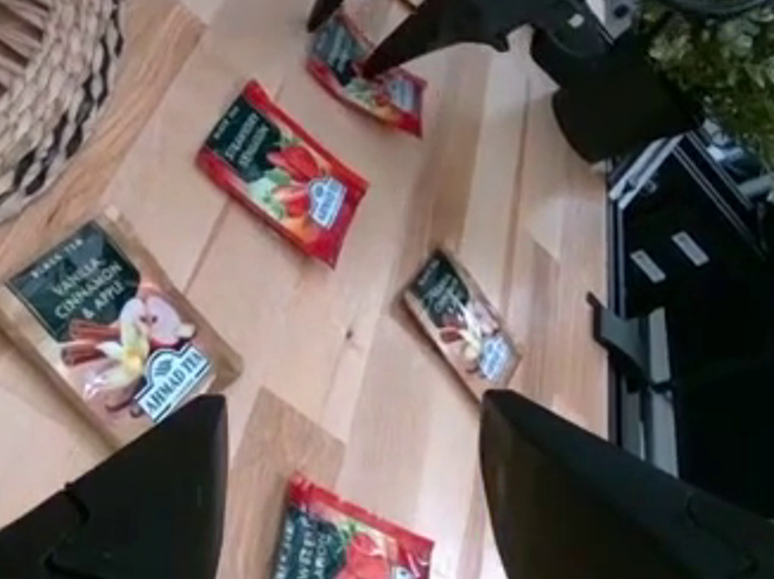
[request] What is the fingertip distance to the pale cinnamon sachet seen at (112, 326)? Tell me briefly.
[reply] About 0.160 meters from the pale cinnamon sachet seen at (112, 326).
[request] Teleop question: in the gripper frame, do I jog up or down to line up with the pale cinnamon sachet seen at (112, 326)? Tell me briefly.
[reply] Shift down.
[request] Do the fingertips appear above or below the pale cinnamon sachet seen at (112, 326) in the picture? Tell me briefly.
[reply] In the picture, the fingertips are below the pale cinnamon sachet seen at (112, 326).
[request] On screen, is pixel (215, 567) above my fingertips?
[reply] No.
